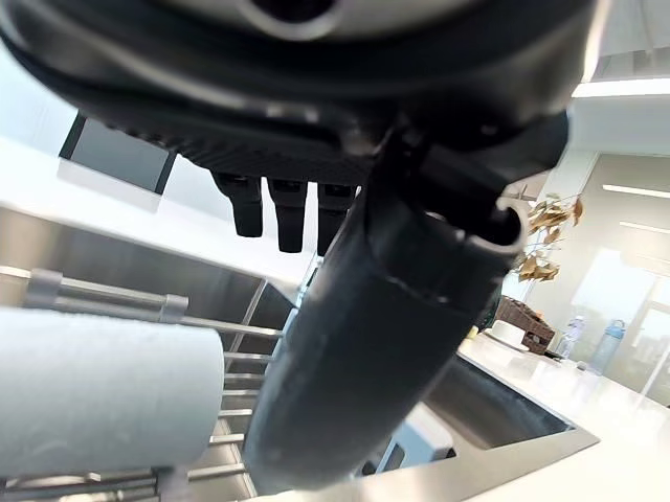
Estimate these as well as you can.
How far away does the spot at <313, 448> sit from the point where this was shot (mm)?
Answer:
76 mm
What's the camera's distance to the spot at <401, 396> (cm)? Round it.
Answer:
6 cm
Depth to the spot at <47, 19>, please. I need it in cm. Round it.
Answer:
4 cm
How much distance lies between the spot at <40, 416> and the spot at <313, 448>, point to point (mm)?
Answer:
148 mm
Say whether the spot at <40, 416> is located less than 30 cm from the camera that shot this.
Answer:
Yes
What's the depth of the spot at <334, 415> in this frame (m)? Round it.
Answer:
0.07 m
